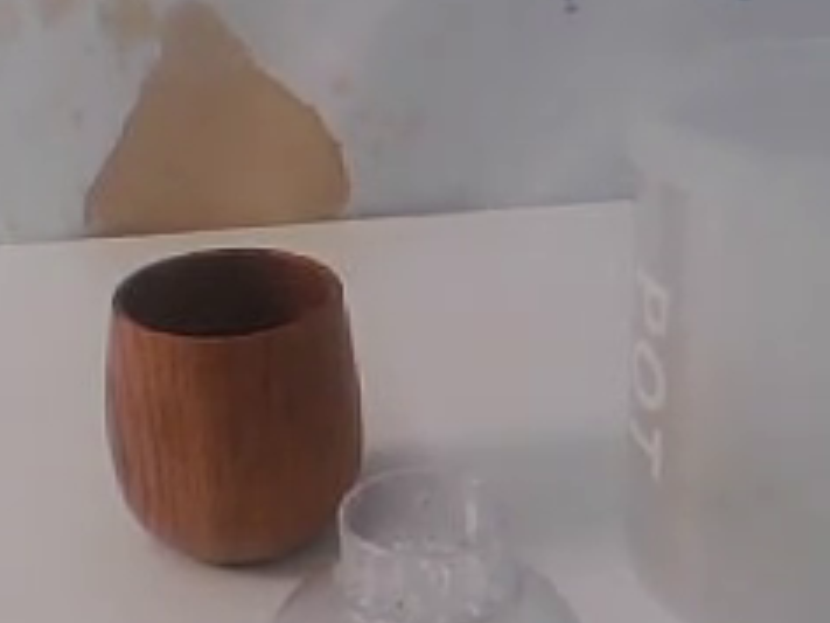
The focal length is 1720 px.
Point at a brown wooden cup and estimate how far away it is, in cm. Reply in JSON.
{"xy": [236, 439], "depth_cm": 47.7}
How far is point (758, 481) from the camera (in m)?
0.441
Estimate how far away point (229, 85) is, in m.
0.740
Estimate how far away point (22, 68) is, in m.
0.728
